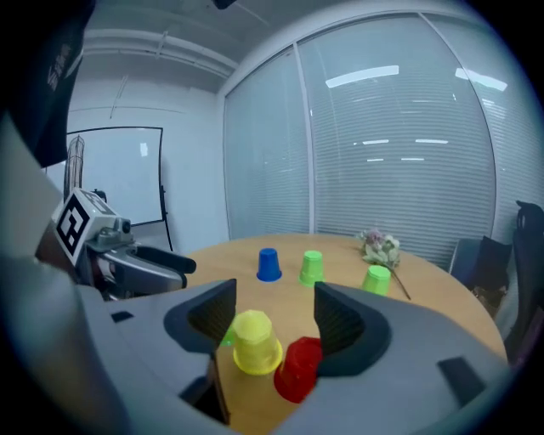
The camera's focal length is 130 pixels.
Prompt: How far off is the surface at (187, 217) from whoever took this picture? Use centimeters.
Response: Around 129.9 centimeters.

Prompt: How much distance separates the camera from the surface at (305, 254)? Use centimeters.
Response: Around 32.1 centimeters.

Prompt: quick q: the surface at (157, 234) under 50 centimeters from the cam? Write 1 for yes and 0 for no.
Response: 0

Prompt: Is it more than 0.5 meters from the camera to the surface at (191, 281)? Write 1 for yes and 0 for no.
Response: 0

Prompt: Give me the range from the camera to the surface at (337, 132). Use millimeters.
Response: Around 627 millimeters.

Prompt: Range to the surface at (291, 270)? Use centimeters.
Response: Around 38.2 centimeters.

